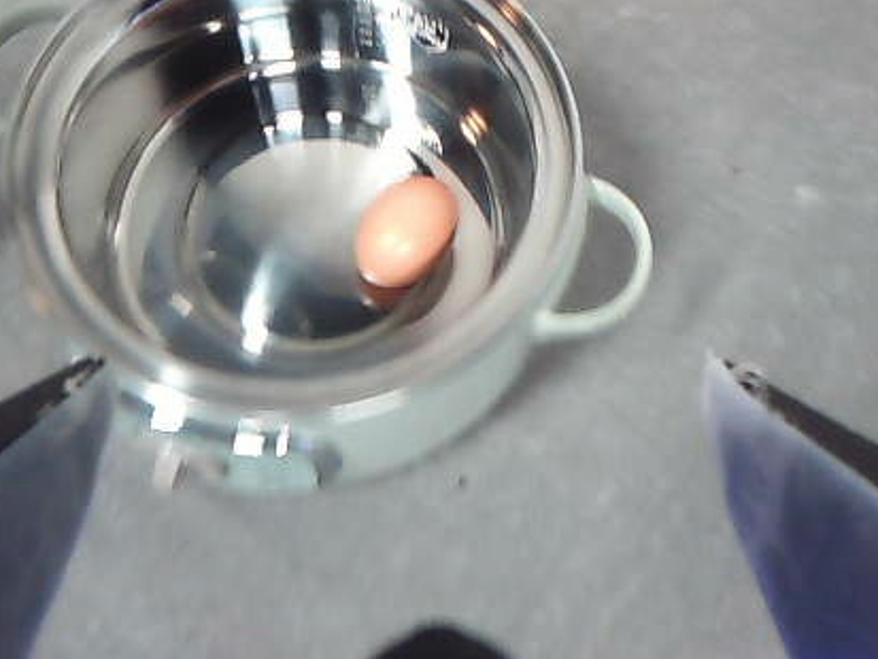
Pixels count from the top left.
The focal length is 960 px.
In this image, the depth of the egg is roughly 457 millimeters.
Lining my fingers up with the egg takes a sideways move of 9 millimeters to the left.
